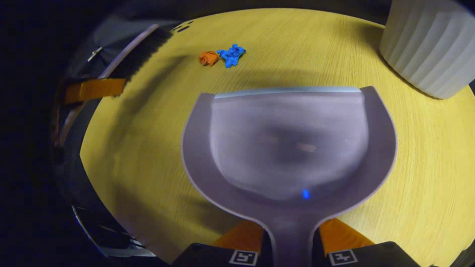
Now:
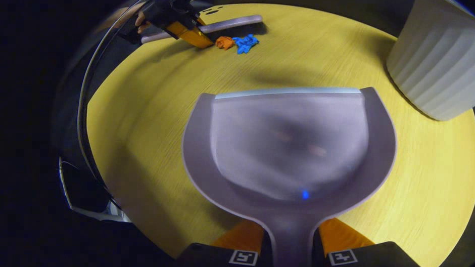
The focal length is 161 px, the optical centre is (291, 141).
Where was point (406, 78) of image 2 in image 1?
[405, 65]
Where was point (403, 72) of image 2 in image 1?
[401, 59]
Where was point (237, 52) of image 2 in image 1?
[226, 66]
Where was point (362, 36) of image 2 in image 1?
[347, 27]
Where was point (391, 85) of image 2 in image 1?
[392, 73]
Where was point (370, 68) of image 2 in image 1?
[367, 59]
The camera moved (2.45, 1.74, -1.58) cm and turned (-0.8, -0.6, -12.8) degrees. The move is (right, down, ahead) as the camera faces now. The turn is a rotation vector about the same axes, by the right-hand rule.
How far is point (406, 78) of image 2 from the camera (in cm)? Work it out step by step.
Same point in image 1: (405, 65)
Lens distortion: too large to triangulate
Depth by eye ≈ 19.4 cm
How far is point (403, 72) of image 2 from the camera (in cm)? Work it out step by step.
Same point in image 1: (401, 59)
Lens distortion: too large to triangulate
Depth by eye ≈ 19.2 cm
